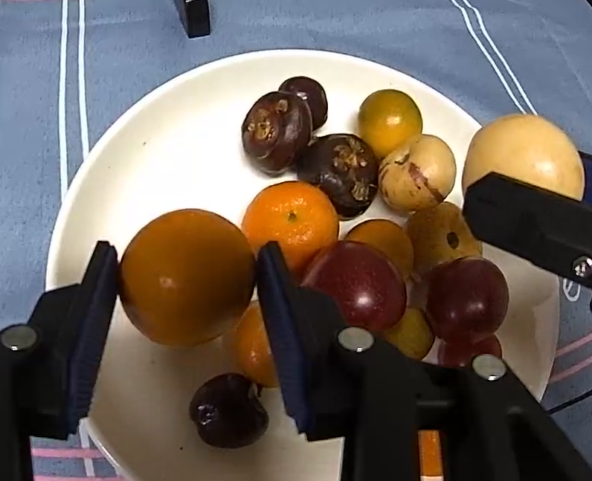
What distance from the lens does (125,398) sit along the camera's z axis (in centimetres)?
17.6

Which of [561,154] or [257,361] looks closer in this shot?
[561,154]

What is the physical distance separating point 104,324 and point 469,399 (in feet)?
0.257

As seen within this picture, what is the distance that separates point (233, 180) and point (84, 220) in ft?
0.266

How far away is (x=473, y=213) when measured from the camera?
4.54 inches

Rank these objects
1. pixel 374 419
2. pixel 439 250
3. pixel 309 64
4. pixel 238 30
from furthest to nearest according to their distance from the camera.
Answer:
pixel 238 30 → pixel 309 64 → pixel 439 250 → pixel 374 419

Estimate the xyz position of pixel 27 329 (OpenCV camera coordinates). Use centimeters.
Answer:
(-4.9, 2.0, 7.6)

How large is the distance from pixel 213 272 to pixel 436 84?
239mm

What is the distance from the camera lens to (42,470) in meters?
0.168

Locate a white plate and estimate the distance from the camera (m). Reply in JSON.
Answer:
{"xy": [156, 140], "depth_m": 0.220}

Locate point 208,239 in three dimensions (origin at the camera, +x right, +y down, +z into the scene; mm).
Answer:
(-22, 0, 113)

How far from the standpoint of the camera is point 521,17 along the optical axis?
338 millimetres

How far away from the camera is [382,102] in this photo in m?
0.237

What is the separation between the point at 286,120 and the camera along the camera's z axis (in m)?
0.217

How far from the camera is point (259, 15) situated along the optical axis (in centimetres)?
29.6

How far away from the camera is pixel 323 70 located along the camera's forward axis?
0.251 metres

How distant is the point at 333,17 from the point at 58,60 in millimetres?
197
